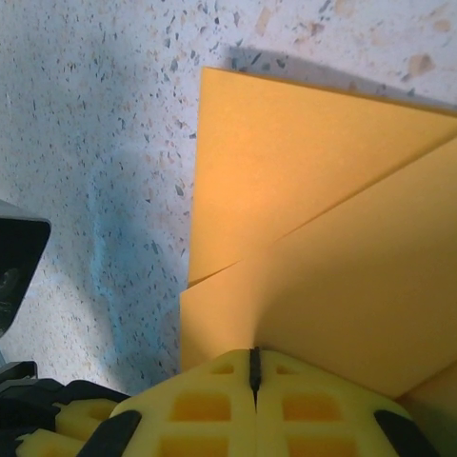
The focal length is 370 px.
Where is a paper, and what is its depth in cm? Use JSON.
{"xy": [388, 288], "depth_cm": 6.4}
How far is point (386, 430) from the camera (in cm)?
5.7
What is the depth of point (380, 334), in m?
0.07
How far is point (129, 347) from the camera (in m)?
0.16
